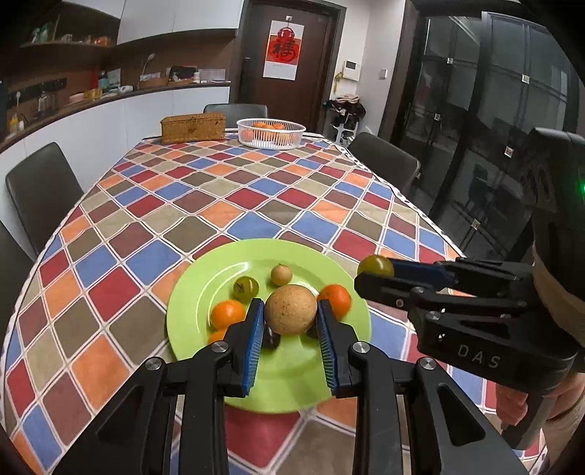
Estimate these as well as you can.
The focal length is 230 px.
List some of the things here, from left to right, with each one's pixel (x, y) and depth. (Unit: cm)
- brown wicker box: [208, 126], 71.1 cm
- orange fruit: [219, 335], 17.9 cm
- orange fruit: [226, 313], 20.1 cm
- black chair: [233, 113], 100.5 cm
- dark purple fruit: [271, 339], 19.5 cm
- green plate: [290, 377], 18.0 cm
- white plastic basket: [290, 138], 72.7 cm
- small beige ball: [291, 309], 10.4 cm
- orange fruit: [340, 299], 22.4 cm
- white wall intercom: [351, 70], 165.5 cm
- black chair: [399, 168], 61.8 cm

